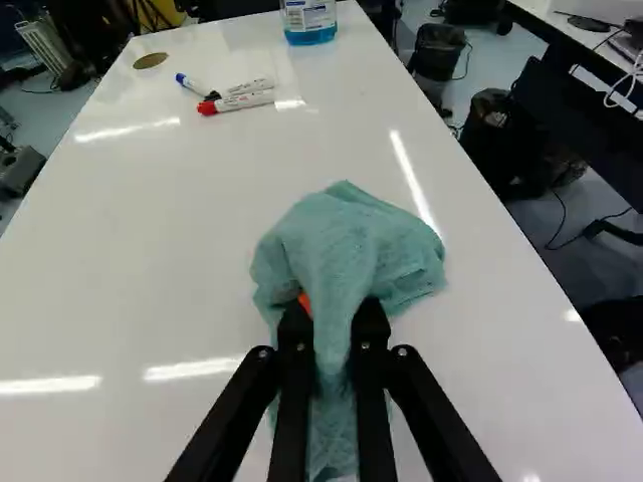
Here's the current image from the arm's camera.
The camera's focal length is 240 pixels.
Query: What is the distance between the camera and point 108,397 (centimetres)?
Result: 18.3 cm.
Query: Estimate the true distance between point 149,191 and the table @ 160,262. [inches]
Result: 4.6 in.
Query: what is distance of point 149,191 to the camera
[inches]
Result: 11.9 in.
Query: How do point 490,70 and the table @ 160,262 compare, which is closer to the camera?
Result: The table @ 160,262.
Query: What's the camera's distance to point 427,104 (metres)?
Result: 0.363 m.
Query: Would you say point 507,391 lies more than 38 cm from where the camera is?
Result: No.
